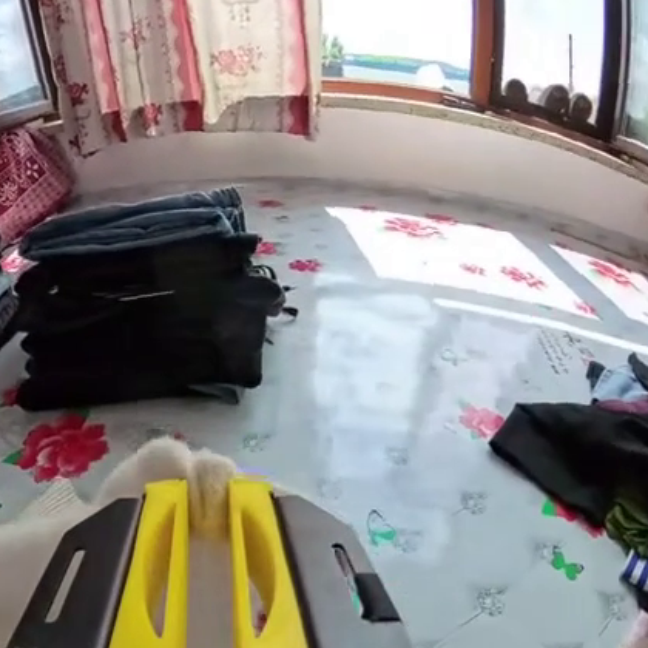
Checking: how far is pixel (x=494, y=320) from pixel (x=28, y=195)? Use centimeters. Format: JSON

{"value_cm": 187.6}

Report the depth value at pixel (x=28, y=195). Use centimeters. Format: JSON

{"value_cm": 168.0}

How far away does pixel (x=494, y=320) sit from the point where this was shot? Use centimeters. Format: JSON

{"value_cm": 119.7}

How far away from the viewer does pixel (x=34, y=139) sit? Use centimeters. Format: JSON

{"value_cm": 179.6}

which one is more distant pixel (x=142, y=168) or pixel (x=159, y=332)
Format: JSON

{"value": "pixel (x=142, y=168)"}

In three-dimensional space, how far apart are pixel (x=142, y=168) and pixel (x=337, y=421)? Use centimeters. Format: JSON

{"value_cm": 177.3}

